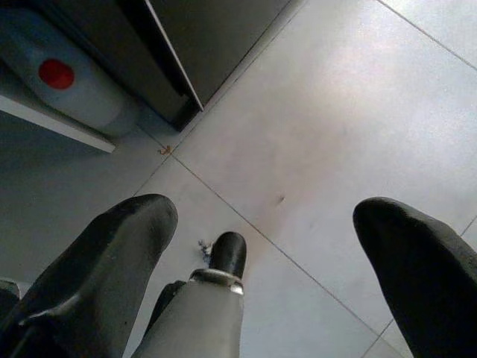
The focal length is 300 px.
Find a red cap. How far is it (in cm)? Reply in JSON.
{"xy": [71, 79], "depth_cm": 46.1}
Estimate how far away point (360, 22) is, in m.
0.664
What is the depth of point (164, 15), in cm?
30.7
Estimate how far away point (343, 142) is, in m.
0.641
